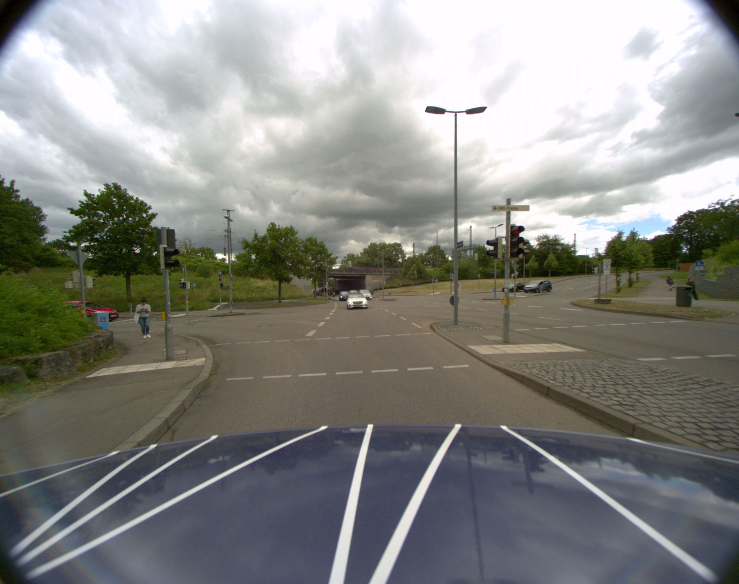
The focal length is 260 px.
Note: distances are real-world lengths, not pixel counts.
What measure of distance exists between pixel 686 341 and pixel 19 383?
14022 mm

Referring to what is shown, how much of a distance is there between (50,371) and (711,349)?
1357cm

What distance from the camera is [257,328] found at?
13950 mm

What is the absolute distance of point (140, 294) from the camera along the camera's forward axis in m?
32.3

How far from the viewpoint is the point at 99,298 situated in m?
26.6

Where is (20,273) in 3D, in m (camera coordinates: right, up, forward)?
(-38.43, 2.29, 28.41)

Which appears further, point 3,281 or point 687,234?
point 687,234

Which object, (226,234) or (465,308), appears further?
(226,234)

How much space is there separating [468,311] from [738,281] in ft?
59.9

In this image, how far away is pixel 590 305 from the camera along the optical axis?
14.9m

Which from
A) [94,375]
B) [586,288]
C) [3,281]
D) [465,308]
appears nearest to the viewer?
[94,375]

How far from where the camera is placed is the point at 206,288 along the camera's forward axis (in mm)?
37712

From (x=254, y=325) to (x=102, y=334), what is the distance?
7.00 metres

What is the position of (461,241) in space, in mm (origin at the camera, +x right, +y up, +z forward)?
(3244, 1920, 9332)

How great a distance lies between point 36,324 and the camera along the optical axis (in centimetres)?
567

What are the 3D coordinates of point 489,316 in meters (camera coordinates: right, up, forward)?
(6.08, -1.11, 13.28)

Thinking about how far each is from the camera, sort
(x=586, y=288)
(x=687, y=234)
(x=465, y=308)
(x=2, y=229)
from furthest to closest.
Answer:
(x=687, y=234) → (x=586, y=288) → (x=2, y=229) → (x=465, y=308)

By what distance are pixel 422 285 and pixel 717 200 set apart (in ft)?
212

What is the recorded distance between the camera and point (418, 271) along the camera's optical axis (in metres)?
69.4

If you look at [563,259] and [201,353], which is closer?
[201,353]

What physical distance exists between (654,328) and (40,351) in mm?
16139

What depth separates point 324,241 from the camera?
1790 inches

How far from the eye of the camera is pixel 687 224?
6453 cm
